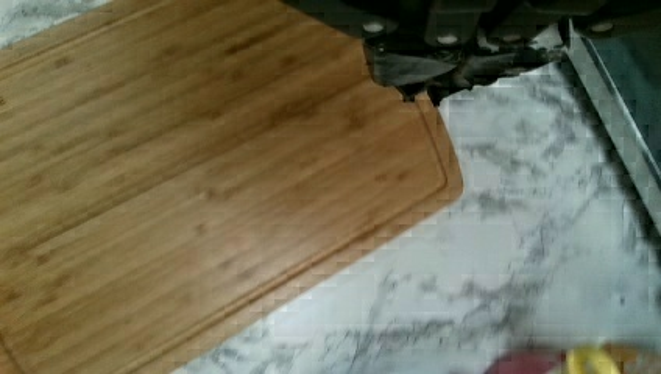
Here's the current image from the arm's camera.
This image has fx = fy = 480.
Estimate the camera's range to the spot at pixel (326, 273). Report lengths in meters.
Approximately 0.416 meters.
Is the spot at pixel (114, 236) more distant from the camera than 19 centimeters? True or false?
True.
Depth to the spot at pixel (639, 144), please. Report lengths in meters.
Approximately 0.445 meters.
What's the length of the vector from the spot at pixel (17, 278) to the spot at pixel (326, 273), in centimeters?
Approximately 24.4 centimeters.
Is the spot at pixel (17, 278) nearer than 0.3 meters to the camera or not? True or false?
False.
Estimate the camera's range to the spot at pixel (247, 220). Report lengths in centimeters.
Approximately 40.8 centimeters.
